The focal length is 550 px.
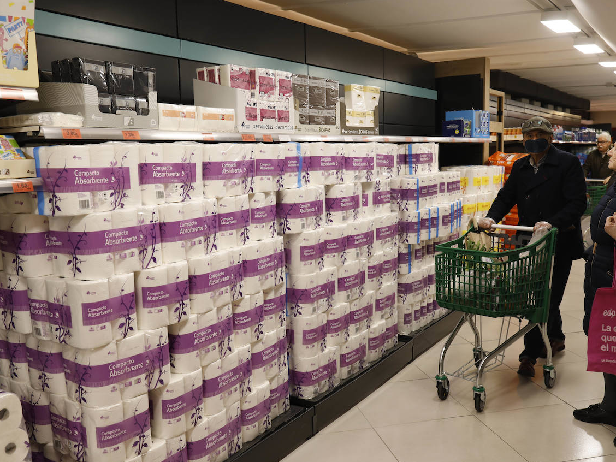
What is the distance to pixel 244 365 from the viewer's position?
106 inches

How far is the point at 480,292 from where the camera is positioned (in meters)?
3.20

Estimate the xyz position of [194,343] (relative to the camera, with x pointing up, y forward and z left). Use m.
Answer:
(-0.48, 2.37, 0.49)

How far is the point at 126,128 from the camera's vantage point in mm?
2265

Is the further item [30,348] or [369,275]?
[369,275]

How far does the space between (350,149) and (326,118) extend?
296mm

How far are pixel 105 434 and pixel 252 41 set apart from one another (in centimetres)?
265

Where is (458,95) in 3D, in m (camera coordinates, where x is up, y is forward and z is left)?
(1.62, 6.55, -1.81)

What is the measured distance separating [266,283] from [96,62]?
1288 mm

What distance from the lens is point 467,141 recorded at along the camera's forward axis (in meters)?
5.87

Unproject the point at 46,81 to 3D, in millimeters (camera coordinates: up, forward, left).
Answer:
(638, 2346, 1112)

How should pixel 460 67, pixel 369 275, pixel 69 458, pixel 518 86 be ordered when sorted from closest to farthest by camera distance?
pixel 69 458, pixel 369 275, pixel 460 67, pixel 518 86

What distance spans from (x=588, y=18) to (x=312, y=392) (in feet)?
11.7

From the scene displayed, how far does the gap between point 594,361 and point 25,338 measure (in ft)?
8.99

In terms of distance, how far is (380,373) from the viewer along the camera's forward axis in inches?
149

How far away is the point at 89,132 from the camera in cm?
207

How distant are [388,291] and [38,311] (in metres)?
2.44

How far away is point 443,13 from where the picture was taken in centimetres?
505

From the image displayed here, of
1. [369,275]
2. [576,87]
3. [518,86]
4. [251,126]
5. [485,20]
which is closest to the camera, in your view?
[251,126]

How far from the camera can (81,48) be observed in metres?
2.68

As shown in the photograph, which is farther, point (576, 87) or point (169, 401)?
point (576, 87)

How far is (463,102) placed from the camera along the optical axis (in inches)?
258

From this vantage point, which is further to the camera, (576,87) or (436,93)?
(576,87)
